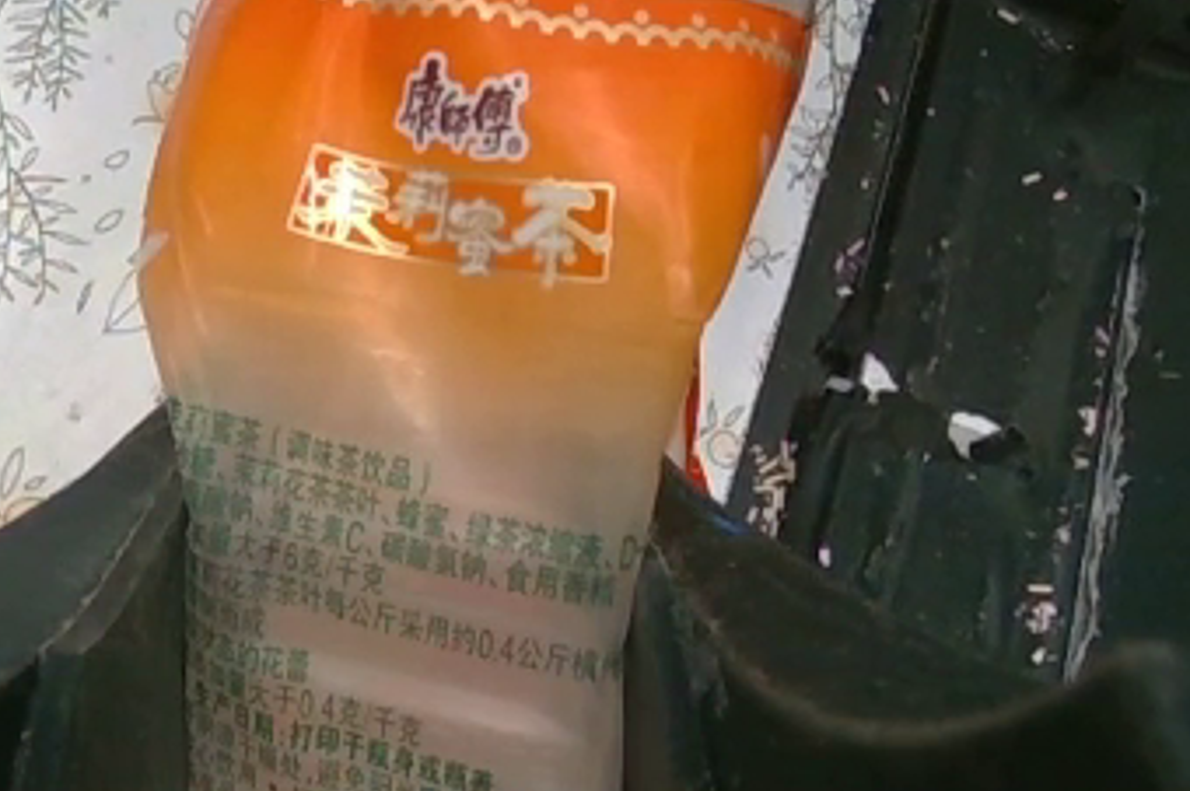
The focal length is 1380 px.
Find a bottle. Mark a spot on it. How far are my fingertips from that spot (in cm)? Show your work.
Where the fingertips would meet: at (401, 406), depth ≈ 14.9 cm
Bottle: at (498, 50), depth ≈ 9.7 cm
Ahead = object depth − fingertip depth = 9.7 − 14.9 = -5.2 cm
Right of the fingertips ≈ 0.7 cm
Down from the fingertips ≈ -3.1 cm
Straight-line distance = √(ahead² + right² + down²) = √((-5.2)² + 0.7² + (-3.1)²) = 6.1 cm
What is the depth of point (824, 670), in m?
0.07
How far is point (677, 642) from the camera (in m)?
0.08
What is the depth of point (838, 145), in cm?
36.0
